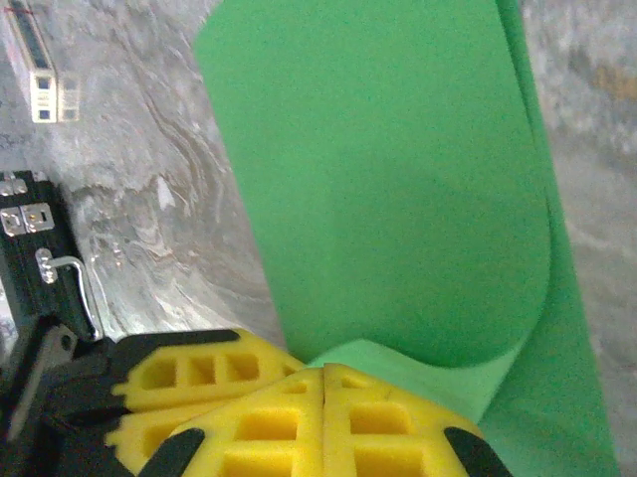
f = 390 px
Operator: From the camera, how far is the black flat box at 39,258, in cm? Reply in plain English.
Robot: The scene depth at the black flat box at 39,258 is 39.4 centimetres.
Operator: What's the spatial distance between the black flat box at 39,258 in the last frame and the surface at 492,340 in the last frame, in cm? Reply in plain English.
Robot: As the crow flies, the black flat box at 39,258 in the last frame to the surface at 492,340 in the last frame is 44.8 centimetres.
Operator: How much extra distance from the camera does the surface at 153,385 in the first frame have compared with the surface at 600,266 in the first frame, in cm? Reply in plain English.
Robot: How much farther the surface at 153,385 in the first frame is than the surface at 600,266 in the first frame from the camera: 5.1 centimetres.
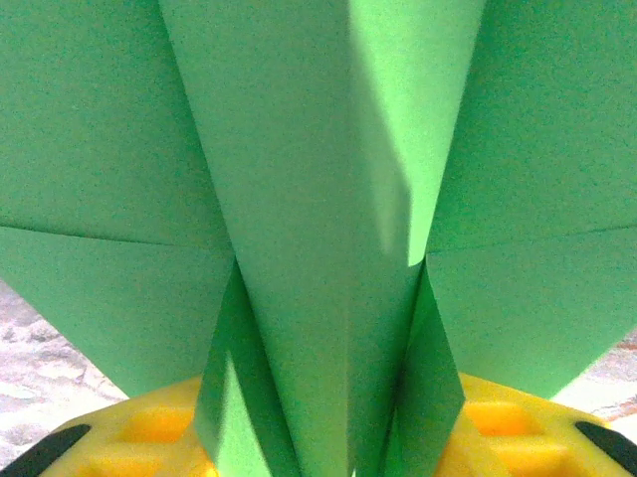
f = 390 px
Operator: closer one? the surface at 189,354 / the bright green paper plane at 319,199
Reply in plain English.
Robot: Looking at the surface at 189,354 and the bright green paper plane at 319,199, what sits nearer the lens is the bright green paper plane at 319,199.
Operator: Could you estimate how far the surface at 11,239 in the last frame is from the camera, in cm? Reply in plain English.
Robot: The surface at 11,239 in the last frame is at a depth of 8.6 centimetres.
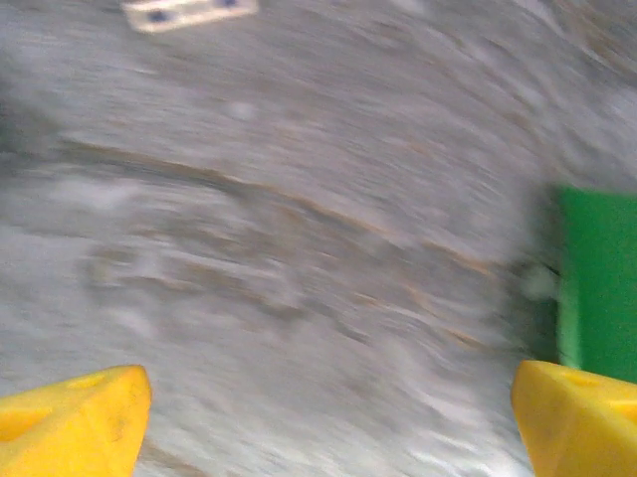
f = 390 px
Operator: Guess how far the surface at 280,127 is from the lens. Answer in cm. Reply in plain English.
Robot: The distance from the camera to the surface at 280,127 is 20.2 centimetres.
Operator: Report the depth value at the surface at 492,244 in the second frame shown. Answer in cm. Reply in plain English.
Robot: From the lens, the surface at 492,244 in the second frame shown is about 8.4 centimetres away.
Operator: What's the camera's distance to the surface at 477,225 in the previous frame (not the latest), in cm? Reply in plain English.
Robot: Relative to the camera, the surface at 477,225 in the previous frame (not the latest) sits at a depth of 8.1 centimetres.
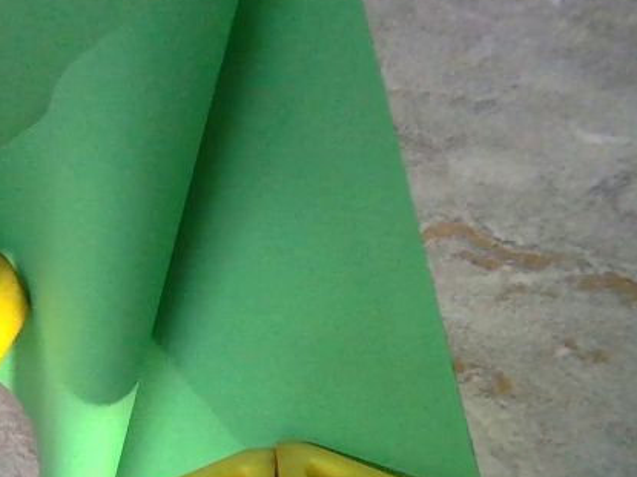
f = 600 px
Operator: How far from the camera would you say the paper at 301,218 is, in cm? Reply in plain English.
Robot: The distance from the camera to the paper at 301,218 comes out to 7.7 centimetres.
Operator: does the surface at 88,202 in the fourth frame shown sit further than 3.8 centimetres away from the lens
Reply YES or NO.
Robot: YES
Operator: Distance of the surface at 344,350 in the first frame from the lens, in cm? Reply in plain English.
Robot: The depth of the surface at 344,350 in the first frame is 12.2 centimetres.
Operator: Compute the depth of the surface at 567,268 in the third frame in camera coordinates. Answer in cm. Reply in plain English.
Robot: The distance between the lens and the surface at 567,268 in the third frame is 19.8 centimetres.
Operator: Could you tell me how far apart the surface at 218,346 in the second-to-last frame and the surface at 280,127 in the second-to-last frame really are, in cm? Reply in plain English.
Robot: Going straight from the surface at 218,346 in the second-to-last frame to the surface at 280,127 in the second-to-last frame covers 11.2 centimetres.
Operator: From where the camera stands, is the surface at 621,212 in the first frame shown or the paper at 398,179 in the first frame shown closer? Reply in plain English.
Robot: Out of the surface at 621,212 in the first frame shown and the paper at 398,179 in the first frame shown, closest to the camera is the surface at 621,212 in the first frame shown.
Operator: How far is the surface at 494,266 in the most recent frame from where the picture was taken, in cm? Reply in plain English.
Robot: The scene depth at the surface at 494,266 in the most recent frame is 6.8 centimetres.
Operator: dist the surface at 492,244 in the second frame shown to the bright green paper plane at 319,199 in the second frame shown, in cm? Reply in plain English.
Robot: From the surface at 492,244 in the second frame shown to the bright green paper plane at 319,199 in the second frame shown it is 4.4 centimetres.
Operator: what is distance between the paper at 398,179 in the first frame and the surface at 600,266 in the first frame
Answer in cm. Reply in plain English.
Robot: The actual distance between the paper at 398,179 in the first frame and the surface at 600,266 in the first frame is close to 4.4 centimetres.
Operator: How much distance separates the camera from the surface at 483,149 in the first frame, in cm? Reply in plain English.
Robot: The camera is separated from the surface at 483,149 in the first frame by 7.7 centimetres.
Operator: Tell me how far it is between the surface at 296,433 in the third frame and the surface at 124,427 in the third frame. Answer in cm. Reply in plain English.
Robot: The actual distance between the surface at 296,433 in the third frame and the surface at 124,427 in the third frame is close to 10.9 centimetres.
